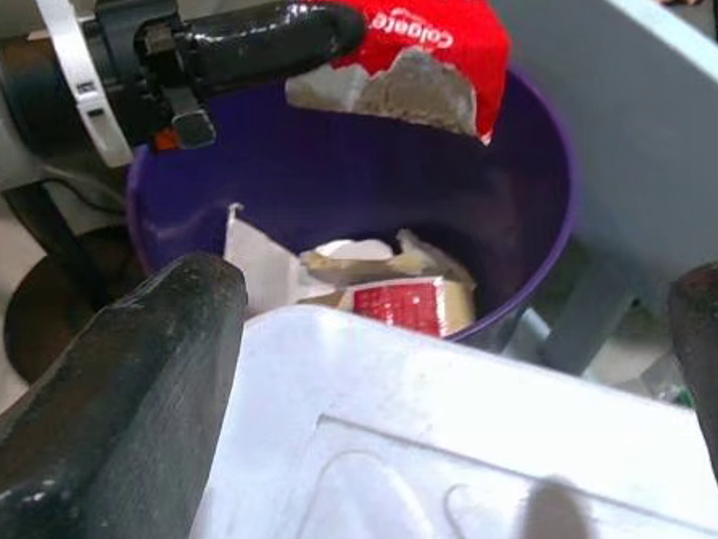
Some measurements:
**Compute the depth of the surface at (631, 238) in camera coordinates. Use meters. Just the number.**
0.474

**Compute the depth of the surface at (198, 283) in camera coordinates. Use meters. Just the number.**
0.089

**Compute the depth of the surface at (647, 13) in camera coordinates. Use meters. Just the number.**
0.400

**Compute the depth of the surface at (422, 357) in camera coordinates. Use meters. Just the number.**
0.152

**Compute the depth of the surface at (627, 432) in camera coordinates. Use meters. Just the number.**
0.138

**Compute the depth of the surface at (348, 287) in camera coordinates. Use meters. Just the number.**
0.604

